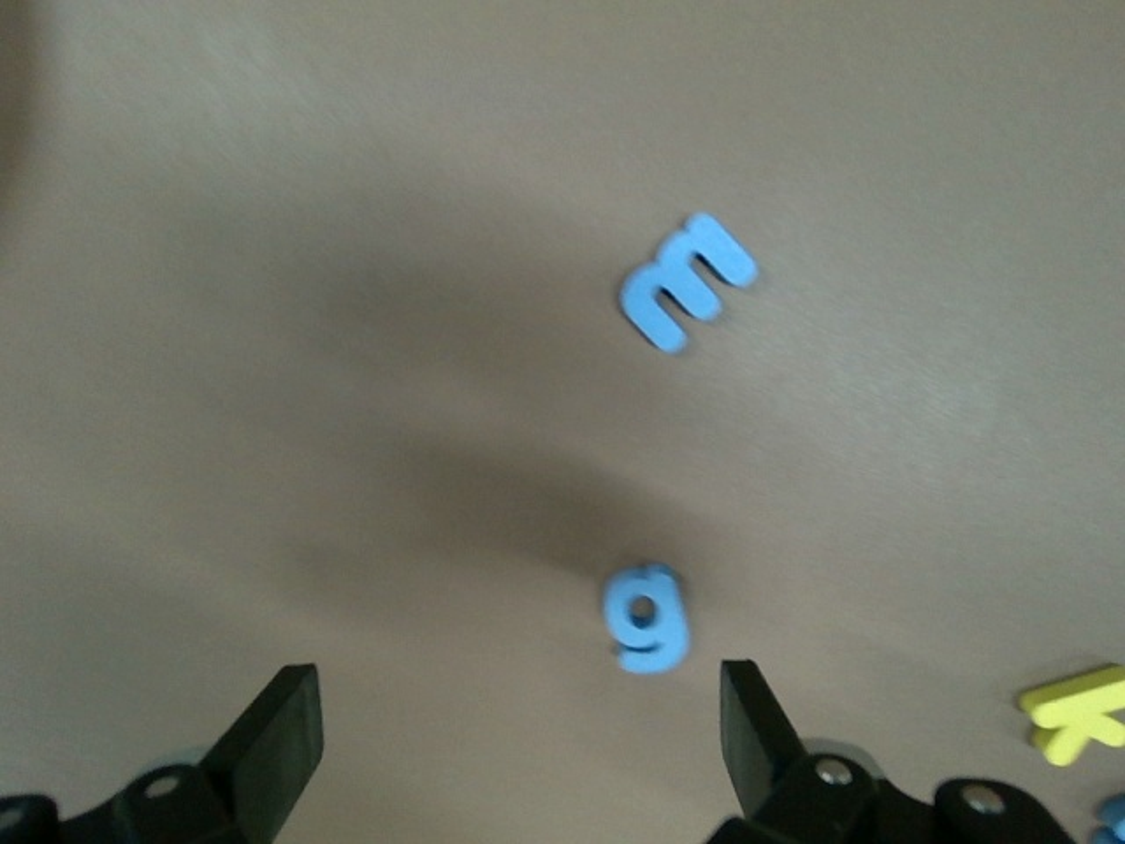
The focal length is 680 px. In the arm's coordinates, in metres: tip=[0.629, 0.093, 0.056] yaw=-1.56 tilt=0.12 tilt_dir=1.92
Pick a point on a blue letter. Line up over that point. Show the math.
Blue letter: at (705, 241)
Going straight down, the gripper lands at: (551, 579)
Error right in the image: about 0.046 m
Error up in the image: about 0.106 m
Image right, in the arm's axes = (cos(yaw), sin(yaw)) = (cos(-1.56), sin(-1.56)) = (0.011, -1.000)
Image up, in the arm's axes = (-sin(yaw), cos(yaw)) = (1.000, 0.011)
Move = error right * image right + error up * image up = 0.046 * (0.011, -1.000) + 0.106 * (1.000, 0.011) = (0.107, -0.045) m
Target = tip + move = (0.629, 0.093) + (0.107, -0.045) = (0.736, 0.048) m
Distance to move = sqrt(0.107^2 + (-0.045)^2) = 0.116 m
Lined up to begin with (within 0.02 m)? 0.116 >= 0.02, so no
